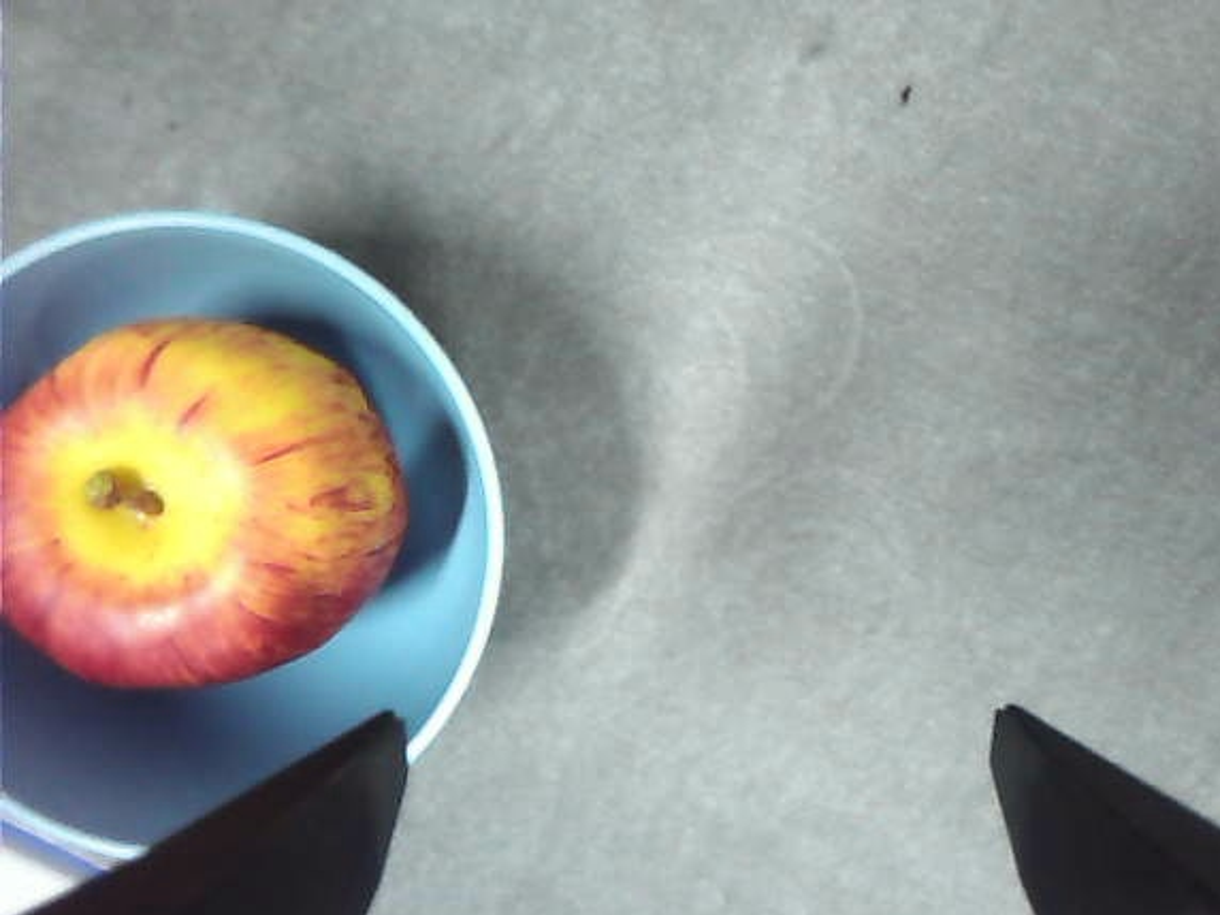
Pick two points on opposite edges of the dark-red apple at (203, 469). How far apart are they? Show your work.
Actual size ≈ 6.7 cm
Endpoints: (203, 320), (203, 685)
Size in pixels = 685 − 320 = 365 px
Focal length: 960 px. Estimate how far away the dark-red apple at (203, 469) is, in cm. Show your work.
Distance from the camera = focal length × actual size ÷ size in pixels = 960 × 6.7 ÷ 365 = 17.6 cm
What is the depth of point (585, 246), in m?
0.234
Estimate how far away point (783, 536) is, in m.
0.236
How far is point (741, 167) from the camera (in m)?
0.234
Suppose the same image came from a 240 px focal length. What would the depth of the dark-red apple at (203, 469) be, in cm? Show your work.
Distance from the camera = focal length × actual size ÷ size in pixels = 240 × 6.7 ÷ 365 = 4.4 cm
